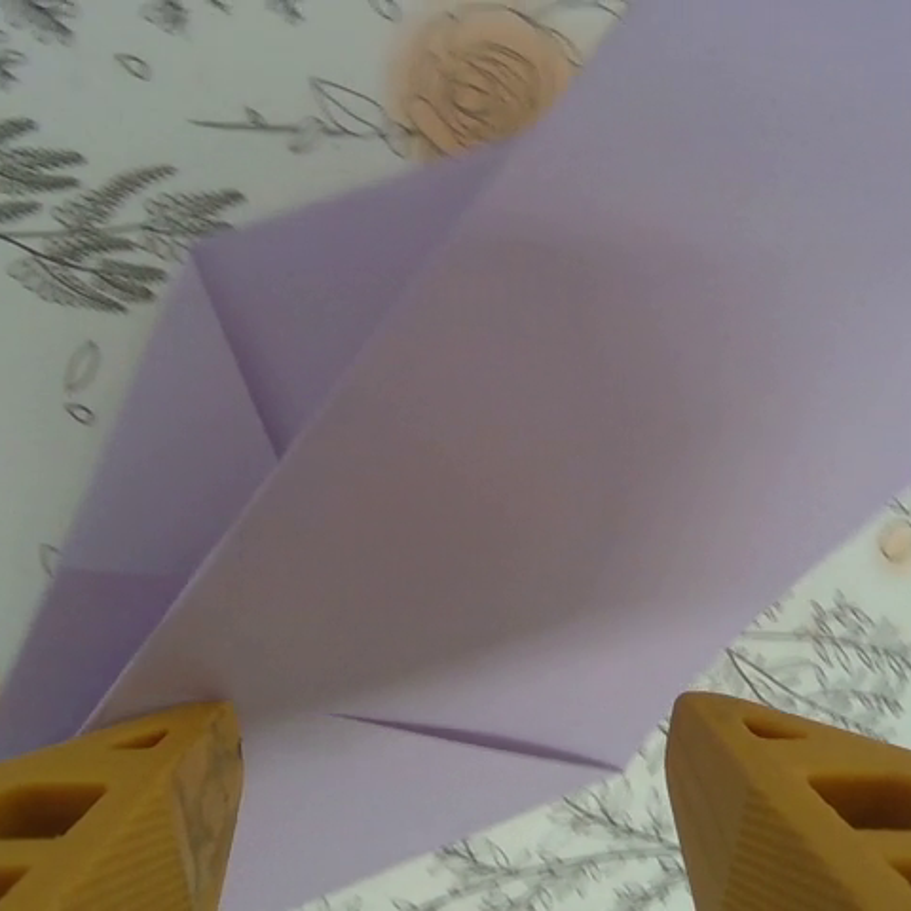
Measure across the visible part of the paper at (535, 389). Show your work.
Real size: about 9.6 cm
Opposite edges: (435, 212), (696, 671)
Size in pixels = sqrt((696 - 435)^2 + (671 - 212)^2) = 528 px
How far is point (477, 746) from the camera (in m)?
0.13
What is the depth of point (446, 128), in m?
0.12
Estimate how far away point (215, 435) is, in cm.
11.6
